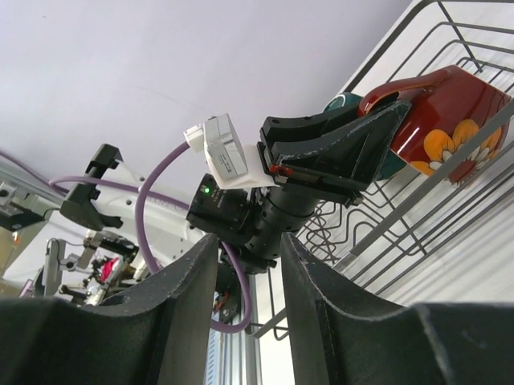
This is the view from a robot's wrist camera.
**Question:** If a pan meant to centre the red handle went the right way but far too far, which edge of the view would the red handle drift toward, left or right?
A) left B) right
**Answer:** A)

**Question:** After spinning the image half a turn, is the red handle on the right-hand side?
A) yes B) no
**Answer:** B)

